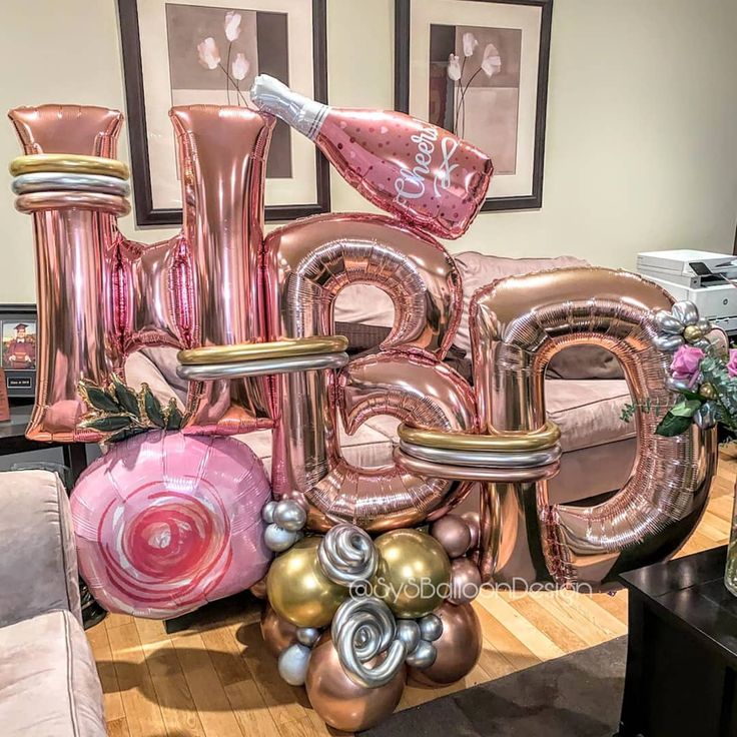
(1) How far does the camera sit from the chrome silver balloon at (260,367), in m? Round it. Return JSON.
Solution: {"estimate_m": 2.6}
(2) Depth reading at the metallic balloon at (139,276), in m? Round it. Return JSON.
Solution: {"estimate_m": 2.6}
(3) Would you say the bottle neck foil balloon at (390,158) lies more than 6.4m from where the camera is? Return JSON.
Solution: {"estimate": false}
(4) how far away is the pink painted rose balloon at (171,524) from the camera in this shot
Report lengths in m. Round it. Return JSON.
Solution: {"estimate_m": 2.7}
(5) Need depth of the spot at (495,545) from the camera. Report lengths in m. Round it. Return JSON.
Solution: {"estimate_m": 2.8}
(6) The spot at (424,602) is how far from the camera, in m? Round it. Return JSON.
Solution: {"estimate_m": 2.9}
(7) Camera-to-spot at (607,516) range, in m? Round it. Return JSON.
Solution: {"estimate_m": 2.8}
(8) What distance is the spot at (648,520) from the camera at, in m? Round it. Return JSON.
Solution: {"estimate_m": 2.8}
